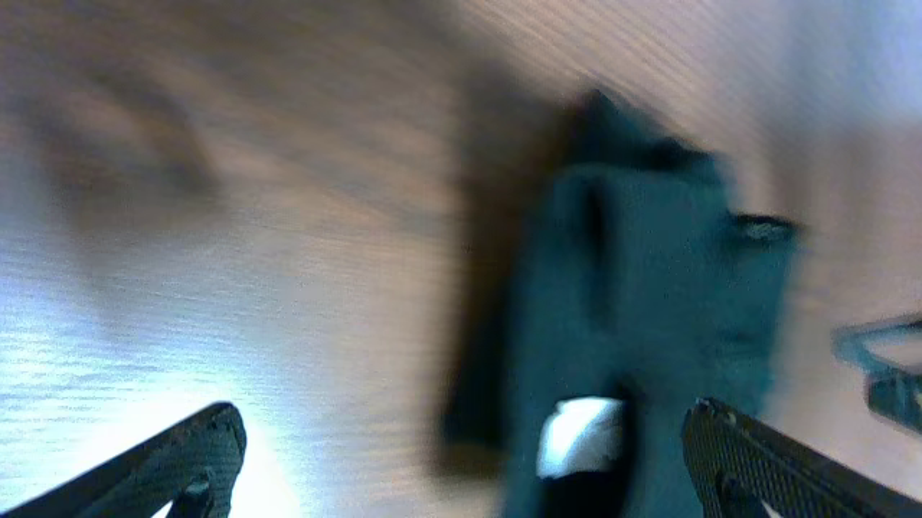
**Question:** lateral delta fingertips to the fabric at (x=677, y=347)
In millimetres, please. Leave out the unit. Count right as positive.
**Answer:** 100

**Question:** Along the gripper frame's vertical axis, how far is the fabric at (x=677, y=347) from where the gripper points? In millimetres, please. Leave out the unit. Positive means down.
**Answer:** 61

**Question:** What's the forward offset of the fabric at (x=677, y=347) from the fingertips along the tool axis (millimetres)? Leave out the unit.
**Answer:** 107

